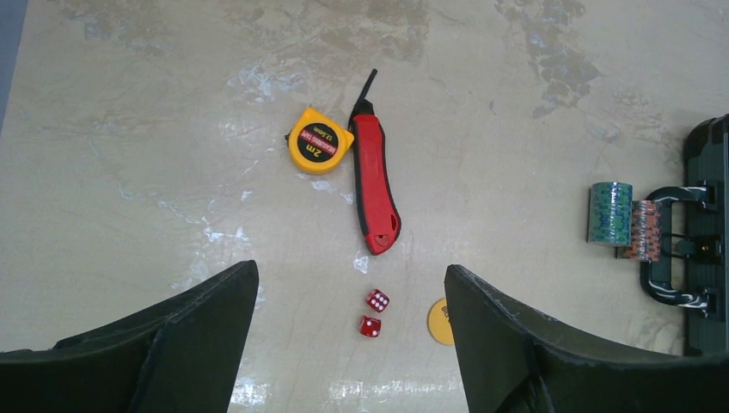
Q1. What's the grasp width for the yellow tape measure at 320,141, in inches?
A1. About 2.2 inches.

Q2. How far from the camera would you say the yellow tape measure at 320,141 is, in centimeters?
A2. It's 36.4 centimeters away.

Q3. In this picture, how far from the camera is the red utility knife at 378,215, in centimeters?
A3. Depth: 36.6 centimeters.

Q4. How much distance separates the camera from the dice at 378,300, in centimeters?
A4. Roughly 36.4 centimeters.

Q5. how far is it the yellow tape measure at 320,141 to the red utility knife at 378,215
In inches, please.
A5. About 3.6 inches, straight-line.

